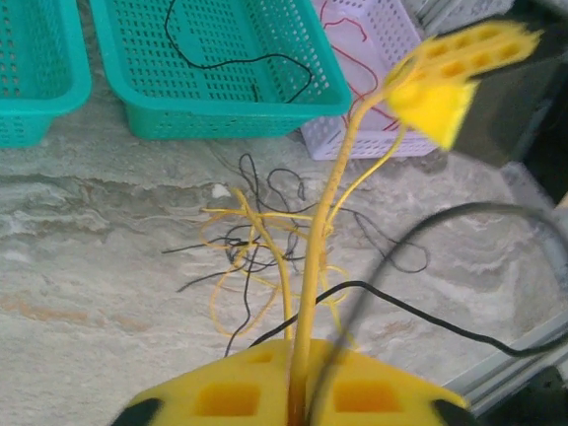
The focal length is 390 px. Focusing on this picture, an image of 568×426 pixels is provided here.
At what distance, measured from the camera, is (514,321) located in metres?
0.58

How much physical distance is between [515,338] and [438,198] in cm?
23.7

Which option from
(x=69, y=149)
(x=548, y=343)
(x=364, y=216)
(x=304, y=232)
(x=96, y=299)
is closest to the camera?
(x=96, y=299)

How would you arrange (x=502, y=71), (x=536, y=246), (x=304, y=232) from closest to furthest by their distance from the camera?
1. (x=502, y=71)
2. (x=304, y=232)
3. (x=536, y=246)

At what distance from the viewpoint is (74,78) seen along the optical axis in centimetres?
29.9

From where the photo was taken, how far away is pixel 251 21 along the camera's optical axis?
561 millimetres

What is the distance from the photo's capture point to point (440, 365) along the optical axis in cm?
47.8

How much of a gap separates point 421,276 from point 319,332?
7.45 inches

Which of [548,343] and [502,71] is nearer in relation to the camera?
[502,71]

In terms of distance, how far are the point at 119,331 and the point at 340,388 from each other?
315 mm

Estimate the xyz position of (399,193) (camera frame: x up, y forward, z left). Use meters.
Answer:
(0.029, 0.578, -0.174)

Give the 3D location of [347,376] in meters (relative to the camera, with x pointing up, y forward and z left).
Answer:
(-0.031, 0.072, -0.012)

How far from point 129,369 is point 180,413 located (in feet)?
1.01

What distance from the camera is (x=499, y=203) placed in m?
0.69

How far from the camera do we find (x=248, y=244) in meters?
0.43

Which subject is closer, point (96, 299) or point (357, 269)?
point (96, 299)

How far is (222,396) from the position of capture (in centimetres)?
7.2

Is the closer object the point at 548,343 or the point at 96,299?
the point at 96,299

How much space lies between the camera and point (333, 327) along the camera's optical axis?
43.3 cm

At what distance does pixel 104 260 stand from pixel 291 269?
0.19m

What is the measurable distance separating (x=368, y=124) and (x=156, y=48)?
0.33 metres

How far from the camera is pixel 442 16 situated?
0.87 meters

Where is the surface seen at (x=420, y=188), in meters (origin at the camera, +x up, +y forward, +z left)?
(0.038, 0.606, -0.215)
